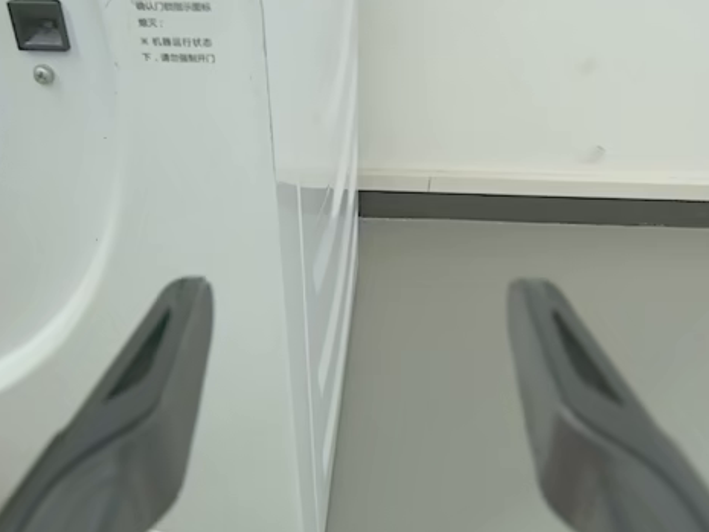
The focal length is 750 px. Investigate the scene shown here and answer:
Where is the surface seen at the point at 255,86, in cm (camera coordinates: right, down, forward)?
(-4.1, -7.5, 31.1)

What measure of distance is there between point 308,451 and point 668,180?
689 millimetres

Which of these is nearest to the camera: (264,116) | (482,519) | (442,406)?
(264,116)

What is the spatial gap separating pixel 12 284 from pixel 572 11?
0.702 metres

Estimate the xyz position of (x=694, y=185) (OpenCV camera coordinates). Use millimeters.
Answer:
(440, -106, 977)

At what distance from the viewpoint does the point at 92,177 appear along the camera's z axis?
0.363m

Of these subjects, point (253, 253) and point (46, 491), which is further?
point (253, 253)

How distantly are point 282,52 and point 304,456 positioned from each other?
26.1cm

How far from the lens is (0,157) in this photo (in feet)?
1.197

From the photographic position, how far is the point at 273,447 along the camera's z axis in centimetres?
45.7

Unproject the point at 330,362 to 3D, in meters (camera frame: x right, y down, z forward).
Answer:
(-0.021, 0.079, 0.627)

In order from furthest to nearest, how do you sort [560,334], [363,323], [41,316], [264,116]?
[363,323] > [41,316] > [264,116] > [560,334]

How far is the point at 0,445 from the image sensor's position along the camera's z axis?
1.555ft

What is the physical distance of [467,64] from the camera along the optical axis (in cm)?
92.3

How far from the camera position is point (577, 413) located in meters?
0.089

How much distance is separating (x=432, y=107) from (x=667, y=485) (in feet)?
3.008

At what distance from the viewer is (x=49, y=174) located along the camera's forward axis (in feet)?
1.209

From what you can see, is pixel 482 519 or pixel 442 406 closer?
pixel 482 519

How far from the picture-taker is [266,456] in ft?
1.518

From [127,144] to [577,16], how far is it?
2.265 feet

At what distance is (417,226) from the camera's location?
1.052m

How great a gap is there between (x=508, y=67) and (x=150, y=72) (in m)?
0.688

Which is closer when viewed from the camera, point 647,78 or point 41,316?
point 41,316
